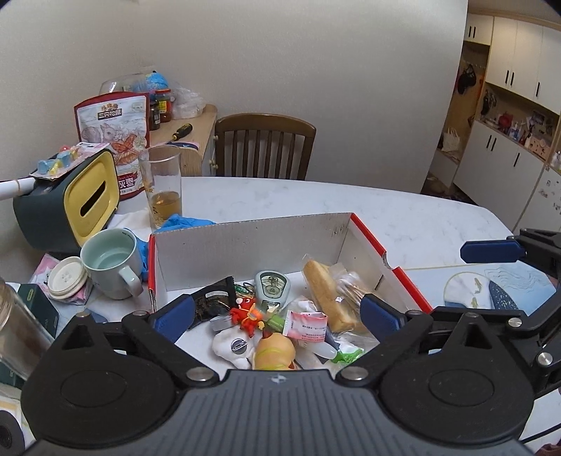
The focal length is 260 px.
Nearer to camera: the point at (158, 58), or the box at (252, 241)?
the box at (252, 241)
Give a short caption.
An open box of mixed small items on a cluttered white table.
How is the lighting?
The scene is brightly and fairly evenly lit.
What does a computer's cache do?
Stores frequently used data for quick access
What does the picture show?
A white box with red edges, filled with assorted small objects, sits on a white table among household items, with black gripper parts in the foreground.
